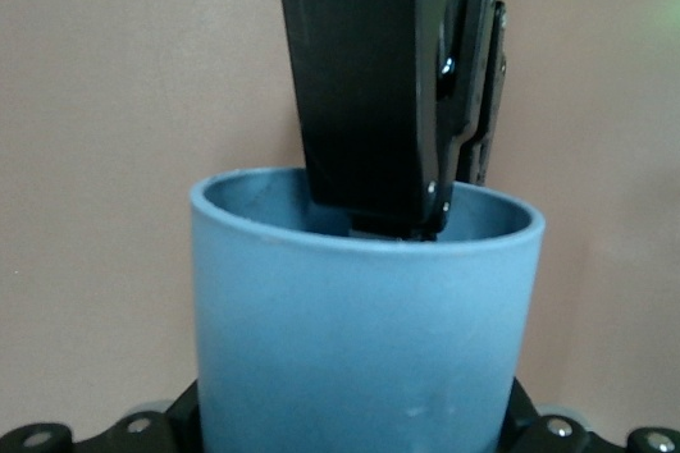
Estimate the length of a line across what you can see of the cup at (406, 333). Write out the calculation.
Physical span ≈ 6.6 cm
Opposite edges: (196, 333), (523, 333)
Span in the image = 523 − 196 = 327 px
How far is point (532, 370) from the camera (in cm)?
48.6
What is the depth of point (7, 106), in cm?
36.3
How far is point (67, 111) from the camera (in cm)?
37.5
